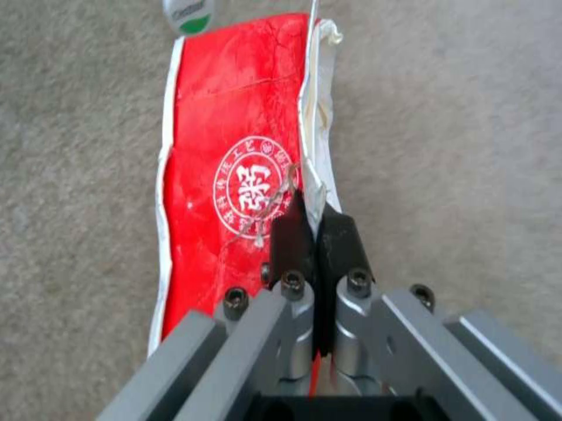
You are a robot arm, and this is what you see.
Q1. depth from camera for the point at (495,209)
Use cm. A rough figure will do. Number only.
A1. 20

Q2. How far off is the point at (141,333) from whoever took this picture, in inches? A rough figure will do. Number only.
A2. 5

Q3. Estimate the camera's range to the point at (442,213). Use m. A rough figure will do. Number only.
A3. 0.19

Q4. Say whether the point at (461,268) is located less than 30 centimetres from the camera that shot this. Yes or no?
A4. Yes

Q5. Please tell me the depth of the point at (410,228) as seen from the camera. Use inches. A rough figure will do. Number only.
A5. 7

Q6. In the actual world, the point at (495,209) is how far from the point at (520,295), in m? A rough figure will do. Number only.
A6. 0.05

